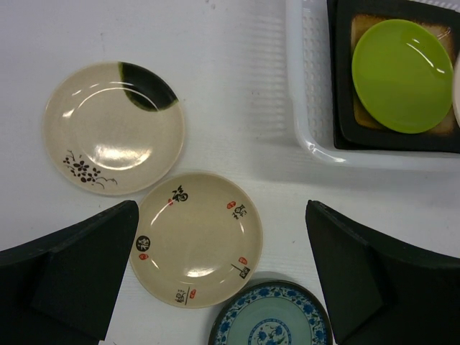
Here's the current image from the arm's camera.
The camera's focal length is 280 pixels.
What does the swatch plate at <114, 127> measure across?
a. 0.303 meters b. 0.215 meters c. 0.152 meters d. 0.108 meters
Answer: c.
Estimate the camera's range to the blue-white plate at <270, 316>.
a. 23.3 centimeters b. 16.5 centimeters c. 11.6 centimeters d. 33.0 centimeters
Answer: d.
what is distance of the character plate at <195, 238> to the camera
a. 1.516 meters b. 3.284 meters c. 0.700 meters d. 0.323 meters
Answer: d.
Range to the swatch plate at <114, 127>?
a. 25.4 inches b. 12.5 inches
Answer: b.
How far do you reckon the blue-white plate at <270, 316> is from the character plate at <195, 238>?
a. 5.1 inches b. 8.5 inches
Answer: a.
